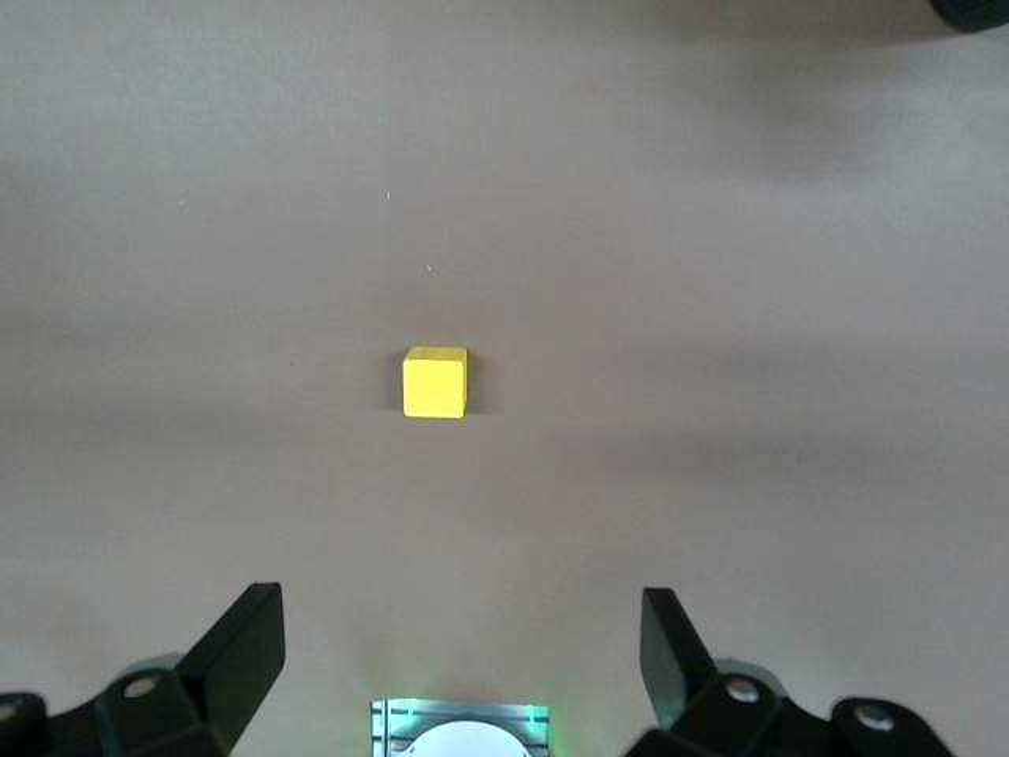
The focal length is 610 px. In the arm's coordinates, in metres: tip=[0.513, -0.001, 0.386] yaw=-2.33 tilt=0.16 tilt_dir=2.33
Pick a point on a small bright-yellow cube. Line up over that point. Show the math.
Small bright-yellow cube: at (432, 369)
Where the gripper would land: (495, 330)
Error right in the image ≈ -0.050 m
Error up in the image ≈ -0.023 m
Image right, in the arm's axes = (cos(yaw), sin(yaw)) = (cos(-2.33), sin(-2.33)) = (-0.688, -0.725)
Image up, in the arm's axes = (-sin(yaw), cos(yaw)) = (0.725, -0.688)
Move = error right × image right + error up × image up = -0.050 × (-0.688, -0.725) + (-0.023) × (0.725, -0.688) = (0.018, 0.052) m
Target = tip + move = (0.513, -0.001) + (0.018, 0.052) = (0.531, 0.051) m
Length of the move = √(0.018² + 0.052²) = 0.055 m
Lined up already (within 0.02 m)? 0.055 ≥ 0.02, so no
